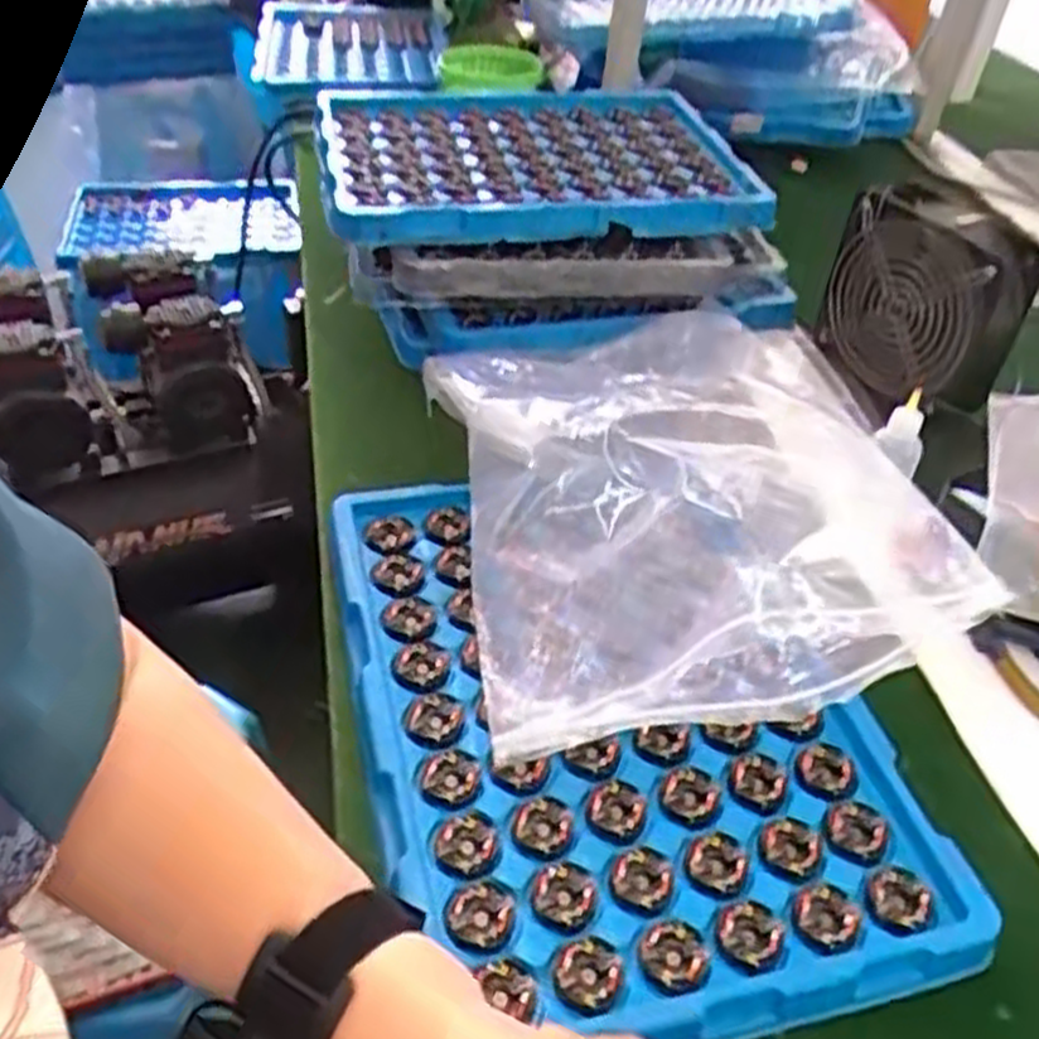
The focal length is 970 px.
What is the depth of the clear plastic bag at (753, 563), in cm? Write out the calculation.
Edges: (482, 689), (1006, 588)
Physical size: about 35.8 cm
Size in the image = sqrt((1006 - 482)^2 + (689 - 588)^2) = 534 px
Depth = focal length * physical size / size in the image = 970 * 35.8 / 534 = 65.0 cm
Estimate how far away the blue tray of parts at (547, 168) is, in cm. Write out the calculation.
Edges: (323, 191), (774, 194)
Physical size: about 42.0 cm
Size in the image = sqrt((774 - 323)^2 + (194 - 191)^2) = 451 px
Depth = focal length * physical size / size in the image = 970 * 42.0 / 451 = 90.3 cm
